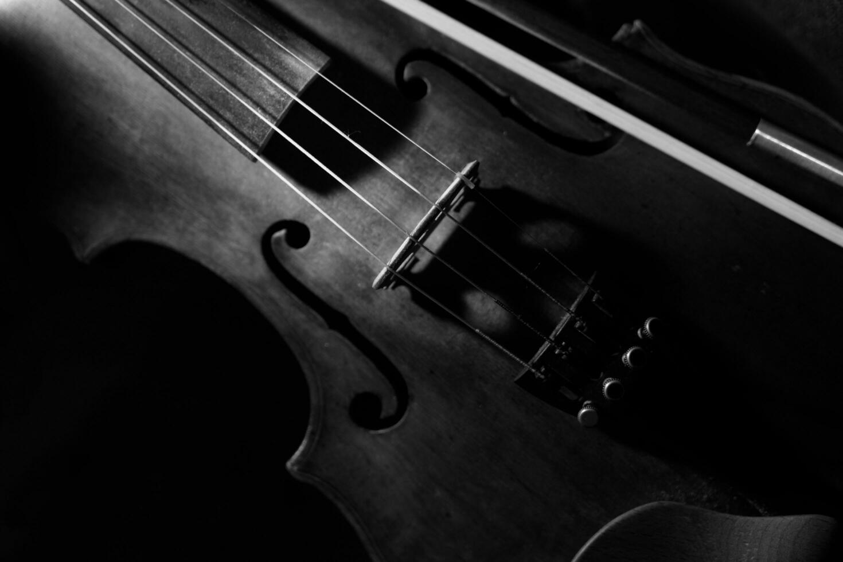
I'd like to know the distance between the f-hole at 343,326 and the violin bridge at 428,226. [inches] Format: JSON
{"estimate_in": 1.5}
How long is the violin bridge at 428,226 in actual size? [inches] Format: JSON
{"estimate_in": 1.7}
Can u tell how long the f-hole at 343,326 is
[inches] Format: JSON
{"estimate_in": 2.5}
